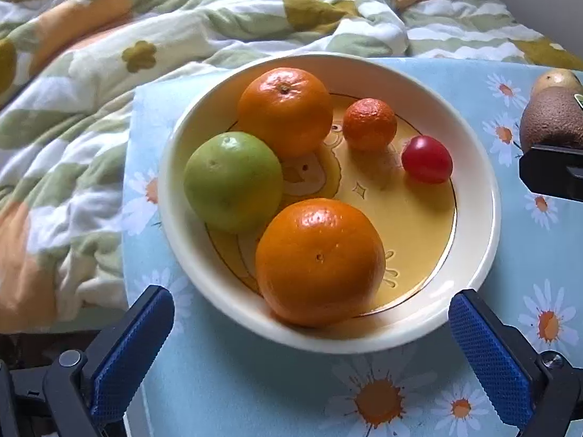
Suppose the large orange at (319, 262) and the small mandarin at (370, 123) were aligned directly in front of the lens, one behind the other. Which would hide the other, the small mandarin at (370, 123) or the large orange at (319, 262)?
the large orange
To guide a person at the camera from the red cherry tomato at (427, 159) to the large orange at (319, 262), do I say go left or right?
left
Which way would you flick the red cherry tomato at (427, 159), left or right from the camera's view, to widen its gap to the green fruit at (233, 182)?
right
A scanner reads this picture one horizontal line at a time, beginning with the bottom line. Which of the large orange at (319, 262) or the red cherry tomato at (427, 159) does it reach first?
the large orange
